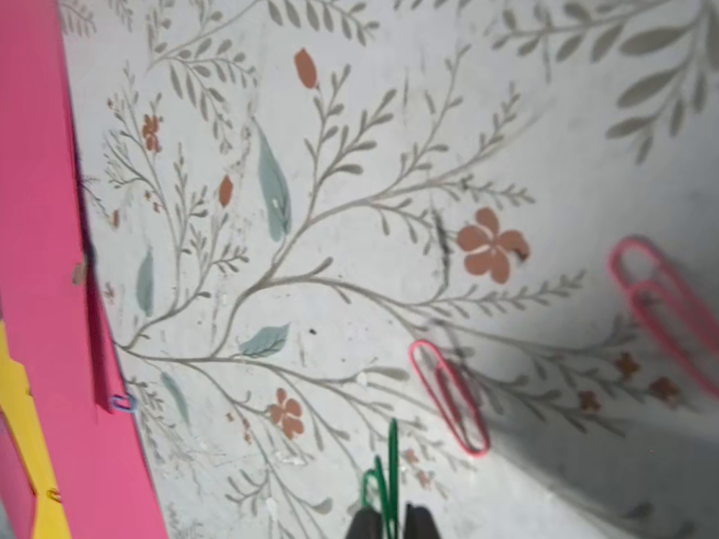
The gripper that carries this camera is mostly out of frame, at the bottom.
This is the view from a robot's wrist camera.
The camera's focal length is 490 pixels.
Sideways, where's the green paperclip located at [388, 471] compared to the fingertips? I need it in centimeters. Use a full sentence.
The sideways correction needed to align the end effector with the green paperclip located at [388, 471] is 0.3 centimeters to the left.

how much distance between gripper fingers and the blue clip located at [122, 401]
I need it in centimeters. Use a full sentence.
From the end effector fingertips to the blue clip located at [122, 401] it is 19.2 centimeters.

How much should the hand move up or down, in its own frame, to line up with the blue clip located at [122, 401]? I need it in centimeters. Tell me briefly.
Move 7.3 centimeters down.

